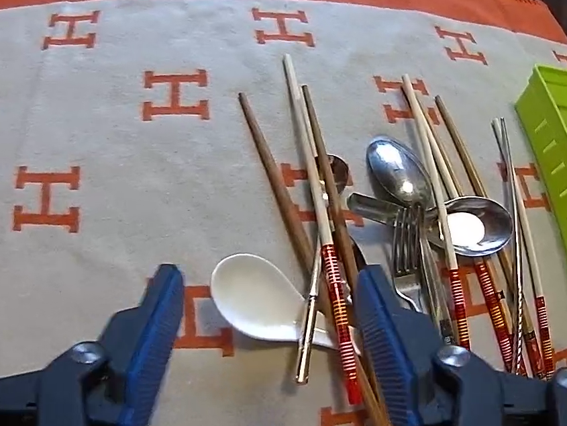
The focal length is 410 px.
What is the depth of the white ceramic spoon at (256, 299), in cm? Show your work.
True size ≈ 4.2 cm
Endpoints: (250, 337), (263, 258)
Size in the image = √((263 - 250)² + (337 - 258)²) = 80 px
Distance from the camera = focal length · true size / size in the image = 410 · 4.2 / 80 = 21.5 cm
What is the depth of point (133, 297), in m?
0.216
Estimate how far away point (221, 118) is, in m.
0.276
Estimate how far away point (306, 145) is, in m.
0.265
